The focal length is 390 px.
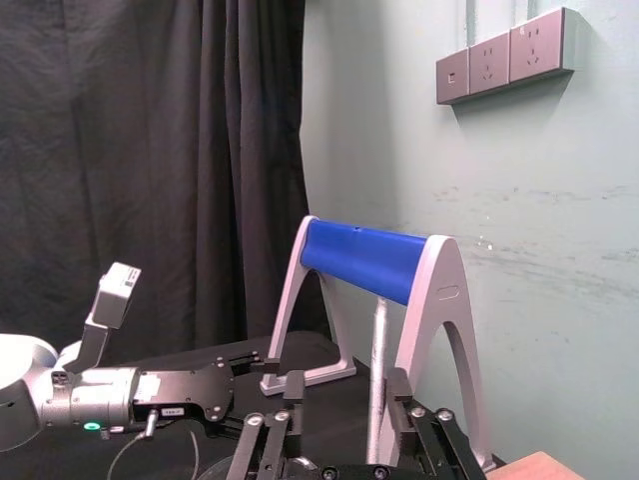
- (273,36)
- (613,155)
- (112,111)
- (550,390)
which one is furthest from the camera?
(112,111)

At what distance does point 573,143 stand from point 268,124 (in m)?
0.709

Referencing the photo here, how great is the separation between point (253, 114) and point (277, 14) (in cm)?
30.6

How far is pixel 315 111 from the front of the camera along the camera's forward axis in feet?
4.577

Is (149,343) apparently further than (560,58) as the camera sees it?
Yes

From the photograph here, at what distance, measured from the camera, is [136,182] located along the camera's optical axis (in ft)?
3.872

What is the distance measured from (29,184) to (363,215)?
1002mm

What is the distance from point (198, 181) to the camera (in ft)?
3.611

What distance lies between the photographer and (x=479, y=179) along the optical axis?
0.782m

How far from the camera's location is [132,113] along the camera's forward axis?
1157 mm

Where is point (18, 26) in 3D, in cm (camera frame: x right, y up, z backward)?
(-86.0, 61.9, -110.2)

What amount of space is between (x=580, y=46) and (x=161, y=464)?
0.817 meters

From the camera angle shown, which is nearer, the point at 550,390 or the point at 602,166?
the point at 602,166

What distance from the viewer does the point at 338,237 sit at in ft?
1.706

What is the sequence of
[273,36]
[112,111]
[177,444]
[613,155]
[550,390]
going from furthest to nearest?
1. [112,111]
2. [273,36]
3. [550,390]
4. [613,155]
5. [177,444]

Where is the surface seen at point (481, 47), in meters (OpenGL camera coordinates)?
(0.283, 0.355, -0.697)

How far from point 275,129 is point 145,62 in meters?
0.454

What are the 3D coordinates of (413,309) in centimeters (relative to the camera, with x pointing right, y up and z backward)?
(8.4, -5.9, -36.6)

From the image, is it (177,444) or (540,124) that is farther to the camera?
(540,124)

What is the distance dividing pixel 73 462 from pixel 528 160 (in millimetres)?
806

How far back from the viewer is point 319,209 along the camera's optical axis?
4.731 feet

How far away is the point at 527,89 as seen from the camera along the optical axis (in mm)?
672

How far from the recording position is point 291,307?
0.614 metres
